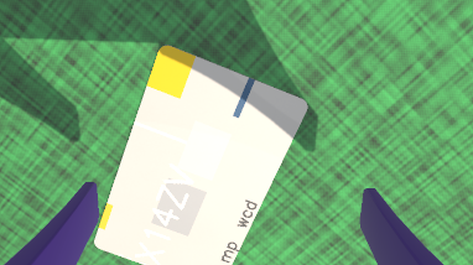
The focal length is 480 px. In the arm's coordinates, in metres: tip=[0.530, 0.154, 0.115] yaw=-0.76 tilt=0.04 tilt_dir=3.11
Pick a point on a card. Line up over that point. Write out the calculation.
Card: at (196, 167)
Spot straight below the gripper: (232, 162)
Gap right in the picture ≈ -0.013 m
Gap up in the picture ≈ -0.003 m
Picture right, in the arm's axes = (cos(yaw), sin(yaw)) = (cos(-0.76), sin(-0.76)) = (0.725, -0.689)
Picture up, in the arm's axes = (-sin(yaw), cos(yaw)) = (0.689, 0.725)
Move = gap right * picture right + gap up * picture up = -0.013 * (0.725, -0.689) + (-0.003) * (0.689, 0.725) = (-0.011, 0.007) m
New position = tip + move = (0.530, 0.154) + (-0.011, 0.007) = (0.519, 0.161) m
Length of the move = sqrt((-0.011)^2 + 0.007^2) = 0.013 m
Lined up before the move (within 0.02 m)? 0.013 < 0.02, so yes
